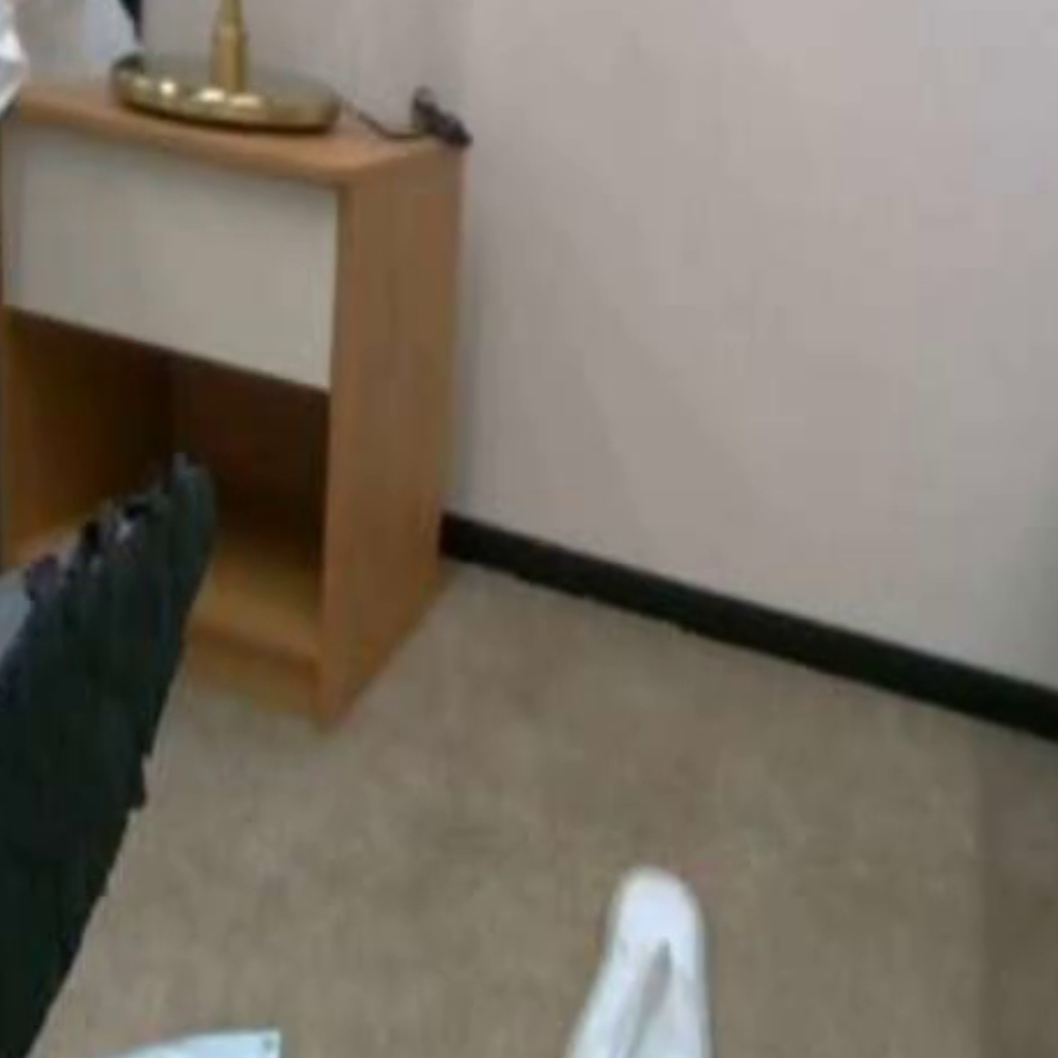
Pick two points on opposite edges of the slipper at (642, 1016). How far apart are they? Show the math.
Real size ≈ 10.4 cm
Edges: (580, 1016), (708, 1016)
Size in pixels = 708 − 580 = 128 px
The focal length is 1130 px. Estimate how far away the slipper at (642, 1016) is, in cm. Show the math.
Depth = focal length × real size / size in pixels = 1130 × 10.4 / 128 = 91.8 cm
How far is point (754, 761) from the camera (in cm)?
124.2
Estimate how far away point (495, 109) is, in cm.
137.9
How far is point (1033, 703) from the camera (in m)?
1.345
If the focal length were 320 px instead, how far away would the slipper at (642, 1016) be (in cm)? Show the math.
Depth = focal length × real size / size in pixels = 320 × 10.4 / 128 = 26.0 cm
